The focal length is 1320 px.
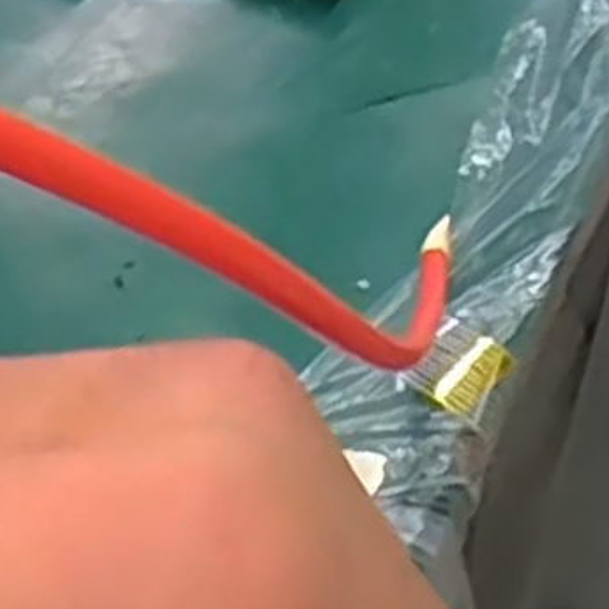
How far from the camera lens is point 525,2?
0.36 meters

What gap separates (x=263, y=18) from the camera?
0.37m

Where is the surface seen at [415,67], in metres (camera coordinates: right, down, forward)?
(0.029, -0.062, 0.344)

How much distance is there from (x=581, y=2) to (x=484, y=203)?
0.09 m

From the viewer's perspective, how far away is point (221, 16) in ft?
1.22

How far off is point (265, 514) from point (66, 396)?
2.9 cm

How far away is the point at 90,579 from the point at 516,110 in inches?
9.48

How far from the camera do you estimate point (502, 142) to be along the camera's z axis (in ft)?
1.01

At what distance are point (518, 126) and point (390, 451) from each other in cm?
10.1

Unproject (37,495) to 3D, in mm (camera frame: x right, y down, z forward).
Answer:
(-20, 15, 101)

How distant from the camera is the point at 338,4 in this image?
369mm

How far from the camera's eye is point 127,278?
0.29 meters

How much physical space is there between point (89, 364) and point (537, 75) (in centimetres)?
22.7

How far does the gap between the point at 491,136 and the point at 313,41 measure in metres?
0.07

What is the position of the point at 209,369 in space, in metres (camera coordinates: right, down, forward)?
(-0.009, 0.006, 0.126)

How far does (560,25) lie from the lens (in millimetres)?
345

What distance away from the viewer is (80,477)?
0.336 feet

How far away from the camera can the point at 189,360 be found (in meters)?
0.13
